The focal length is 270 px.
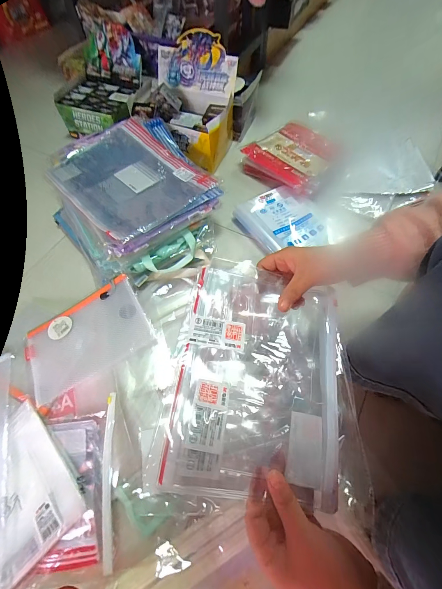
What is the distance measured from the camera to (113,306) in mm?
535

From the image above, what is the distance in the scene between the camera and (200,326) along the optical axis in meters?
0.31

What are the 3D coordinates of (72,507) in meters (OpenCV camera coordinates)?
(-0.219, 0.314, 0.397)

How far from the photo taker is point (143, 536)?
1.285 feet

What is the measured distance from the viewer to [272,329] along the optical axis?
1.070ft

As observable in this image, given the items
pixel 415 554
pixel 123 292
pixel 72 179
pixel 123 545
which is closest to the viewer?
pixel 415 554

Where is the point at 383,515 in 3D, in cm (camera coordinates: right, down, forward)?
(20.3, 27.7, 33.9)

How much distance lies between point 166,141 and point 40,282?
1.610 ft

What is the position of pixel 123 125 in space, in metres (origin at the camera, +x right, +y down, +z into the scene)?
(-0.248, -0.428, 0.686)

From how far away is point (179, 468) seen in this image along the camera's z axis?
0.24 m

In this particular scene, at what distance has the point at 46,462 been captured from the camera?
425 mm

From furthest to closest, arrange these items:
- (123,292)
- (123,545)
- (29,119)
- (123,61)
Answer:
1. (29,119)
2. (123,61)
3. (123,292)
4. (123,545)

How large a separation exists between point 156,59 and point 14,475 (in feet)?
3.46

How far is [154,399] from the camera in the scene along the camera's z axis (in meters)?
0.47

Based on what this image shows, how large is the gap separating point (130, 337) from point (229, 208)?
0.44m

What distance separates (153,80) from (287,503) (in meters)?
1.05

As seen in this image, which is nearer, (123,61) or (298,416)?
(298,416)

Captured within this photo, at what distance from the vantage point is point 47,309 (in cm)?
57.2

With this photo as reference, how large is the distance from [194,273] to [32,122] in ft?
3.76

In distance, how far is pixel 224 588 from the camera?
369 millimetres

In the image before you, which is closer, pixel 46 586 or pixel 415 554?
pixel 415 554

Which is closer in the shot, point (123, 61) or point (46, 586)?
point (46, 586)

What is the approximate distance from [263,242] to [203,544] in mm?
579
